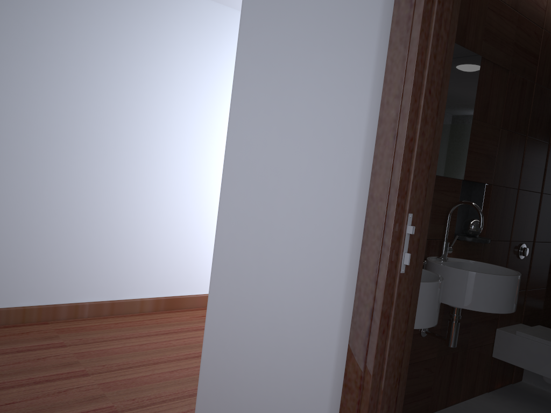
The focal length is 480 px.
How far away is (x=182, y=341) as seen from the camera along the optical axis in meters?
3.18

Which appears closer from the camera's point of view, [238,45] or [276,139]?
[276,139]

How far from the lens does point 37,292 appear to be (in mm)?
3206

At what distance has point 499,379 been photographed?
3025 millimetres

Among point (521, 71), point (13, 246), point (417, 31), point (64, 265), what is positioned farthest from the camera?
point (64, 265)

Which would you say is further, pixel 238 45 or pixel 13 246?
pixel 13 246

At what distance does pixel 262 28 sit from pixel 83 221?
2.29m

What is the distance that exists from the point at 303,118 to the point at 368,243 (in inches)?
18.3

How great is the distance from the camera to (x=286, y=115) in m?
1.45

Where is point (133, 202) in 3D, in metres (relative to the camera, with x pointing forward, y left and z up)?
(3.54, 1.05, 0.03)

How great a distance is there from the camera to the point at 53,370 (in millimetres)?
2534

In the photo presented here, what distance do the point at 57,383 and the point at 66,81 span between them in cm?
190

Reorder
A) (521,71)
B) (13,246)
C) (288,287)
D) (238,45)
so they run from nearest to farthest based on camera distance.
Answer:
(288,287), (238,45), (521,71), (13,246)

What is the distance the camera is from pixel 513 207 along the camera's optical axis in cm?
286

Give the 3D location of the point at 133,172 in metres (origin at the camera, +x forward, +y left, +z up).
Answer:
(3.51, 1.04, 0.25)

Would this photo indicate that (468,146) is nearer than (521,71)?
Yes

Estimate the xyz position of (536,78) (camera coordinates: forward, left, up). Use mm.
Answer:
(2834, -1552, 762)

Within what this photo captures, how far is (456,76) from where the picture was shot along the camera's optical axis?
7.61ft

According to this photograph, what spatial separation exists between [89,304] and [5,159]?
3.73 ft

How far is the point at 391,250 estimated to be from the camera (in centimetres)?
107

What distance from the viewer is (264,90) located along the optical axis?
155cm

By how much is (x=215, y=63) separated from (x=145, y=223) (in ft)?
4.54

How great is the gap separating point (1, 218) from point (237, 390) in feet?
7.31
